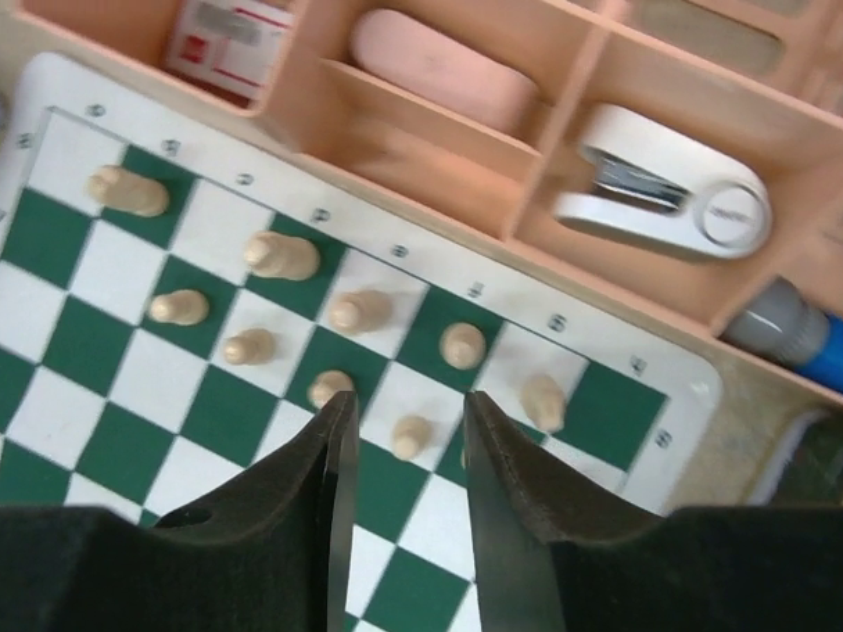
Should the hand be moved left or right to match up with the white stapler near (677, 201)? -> right
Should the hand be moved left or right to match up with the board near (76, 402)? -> left
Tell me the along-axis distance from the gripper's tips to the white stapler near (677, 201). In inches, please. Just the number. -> 3.1
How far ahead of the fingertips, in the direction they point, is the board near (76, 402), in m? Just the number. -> 0.069
